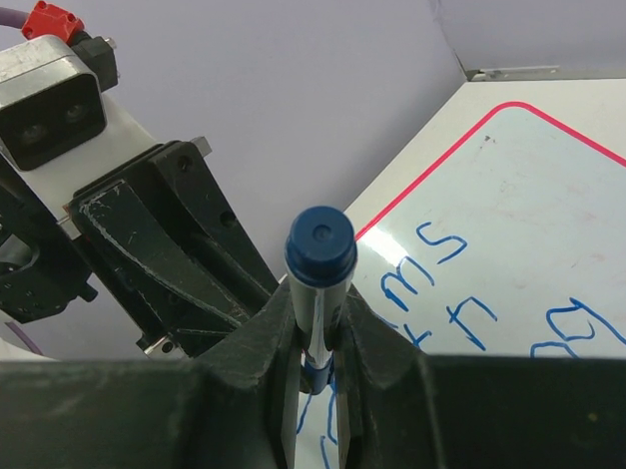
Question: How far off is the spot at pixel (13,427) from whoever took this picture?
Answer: approximately 31 millimeters

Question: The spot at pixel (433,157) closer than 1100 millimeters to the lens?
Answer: yes

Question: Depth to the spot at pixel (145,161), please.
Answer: approximately 203 millimeters

